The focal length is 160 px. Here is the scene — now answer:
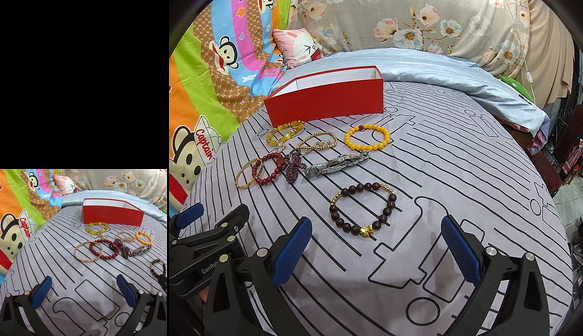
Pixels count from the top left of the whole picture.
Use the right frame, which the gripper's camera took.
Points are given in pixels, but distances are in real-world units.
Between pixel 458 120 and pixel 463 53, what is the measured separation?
43.56 inches

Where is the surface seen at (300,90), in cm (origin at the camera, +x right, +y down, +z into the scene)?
(-13.0, -14.1, 22.3)

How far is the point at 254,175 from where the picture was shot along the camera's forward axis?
17.6cm

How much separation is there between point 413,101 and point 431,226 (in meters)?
0.28

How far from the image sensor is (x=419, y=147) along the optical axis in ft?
0.68

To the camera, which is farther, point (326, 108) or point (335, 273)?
point (326, 108)

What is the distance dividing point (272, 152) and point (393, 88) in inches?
13.39

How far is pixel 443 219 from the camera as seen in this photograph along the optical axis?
108mm

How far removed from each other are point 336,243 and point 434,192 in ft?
0.35

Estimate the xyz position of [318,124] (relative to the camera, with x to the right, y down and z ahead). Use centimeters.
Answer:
(-10.3, -8.8, 26.1)

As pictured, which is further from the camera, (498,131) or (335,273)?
(498,131)

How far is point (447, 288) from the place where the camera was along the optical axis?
9.2 centimetres

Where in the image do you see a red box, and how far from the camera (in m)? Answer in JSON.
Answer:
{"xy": [327, 101], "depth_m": 0.246}

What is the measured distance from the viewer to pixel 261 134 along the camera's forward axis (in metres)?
0.26

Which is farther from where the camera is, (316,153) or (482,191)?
(316,153)

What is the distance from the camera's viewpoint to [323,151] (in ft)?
0.69

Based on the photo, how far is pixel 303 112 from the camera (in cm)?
25.6

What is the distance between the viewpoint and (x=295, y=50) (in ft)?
2.25
